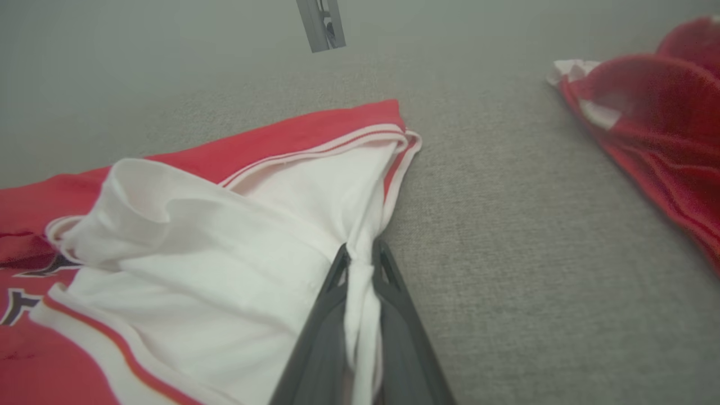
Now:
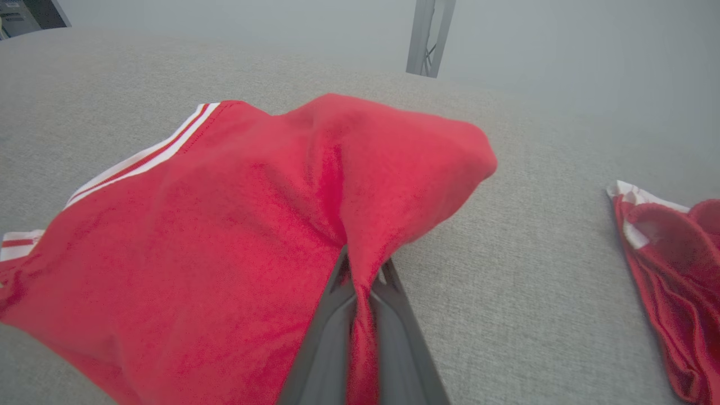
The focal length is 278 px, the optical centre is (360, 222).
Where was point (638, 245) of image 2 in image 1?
[609, 124]
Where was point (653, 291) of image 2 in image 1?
[655, 174]
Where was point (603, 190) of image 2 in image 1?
[543, 82]
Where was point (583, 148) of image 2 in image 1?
[504, 49]
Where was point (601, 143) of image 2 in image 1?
[524, 36]
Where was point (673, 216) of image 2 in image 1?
[638, 63]
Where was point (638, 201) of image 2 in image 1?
[586, 72]
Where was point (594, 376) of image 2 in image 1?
[620, 333]
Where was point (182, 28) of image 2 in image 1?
[81, 111]
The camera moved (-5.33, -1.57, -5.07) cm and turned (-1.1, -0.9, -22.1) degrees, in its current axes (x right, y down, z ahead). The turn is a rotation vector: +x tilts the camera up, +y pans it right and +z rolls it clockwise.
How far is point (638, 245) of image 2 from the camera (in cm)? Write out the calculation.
Match in image 1: (609, 124)
Lens distortion: too large to triangulate
Depth: about 17.2 cm
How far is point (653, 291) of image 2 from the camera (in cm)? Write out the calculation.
Match in image 1: (655, 174)
Lens distortion: too large to triangulate
Depth: about 15.9 cm
